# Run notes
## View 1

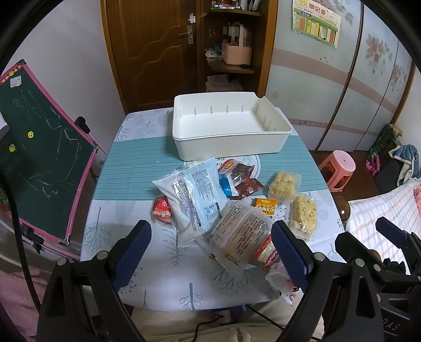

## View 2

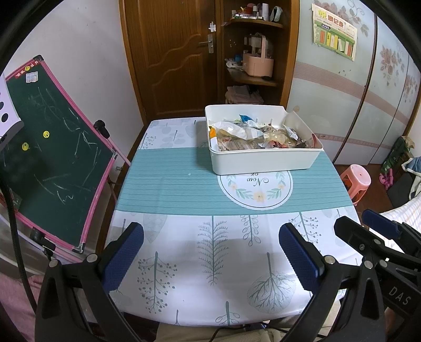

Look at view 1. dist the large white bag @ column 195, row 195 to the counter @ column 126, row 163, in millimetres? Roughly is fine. 266 mm
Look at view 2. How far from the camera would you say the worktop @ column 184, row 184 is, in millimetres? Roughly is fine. 404 mm
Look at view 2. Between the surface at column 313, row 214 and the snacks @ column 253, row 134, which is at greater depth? The snacks @ column 253, row 134
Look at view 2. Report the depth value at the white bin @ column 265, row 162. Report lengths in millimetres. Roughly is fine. 383 mm
